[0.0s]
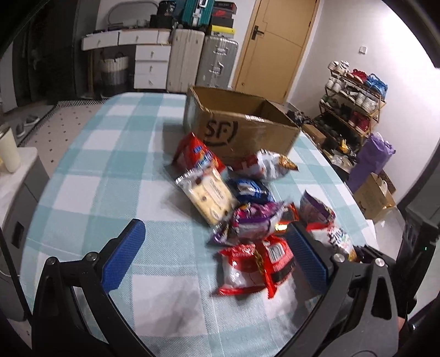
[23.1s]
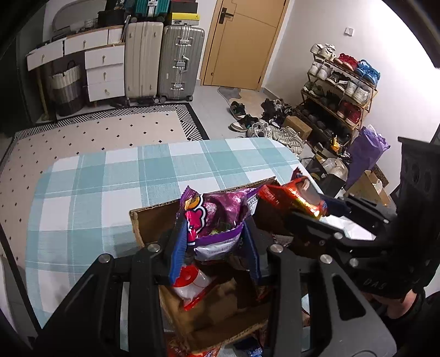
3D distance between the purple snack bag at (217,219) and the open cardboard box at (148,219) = 97 mm
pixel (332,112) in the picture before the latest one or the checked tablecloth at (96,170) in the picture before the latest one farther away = Pixel (332,112) in the picture before the latest one
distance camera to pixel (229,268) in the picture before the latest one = 167 mm
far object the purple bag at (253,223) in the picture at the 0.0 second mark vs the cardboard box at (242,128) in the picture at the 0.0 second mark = The cardboard box
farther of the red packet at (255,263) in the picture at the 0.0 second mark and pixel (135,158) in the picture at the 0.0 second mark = Pixel (135,158) in the picture at the 0.0 second mark
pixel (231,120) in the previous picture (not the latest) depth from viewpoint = 253 mm
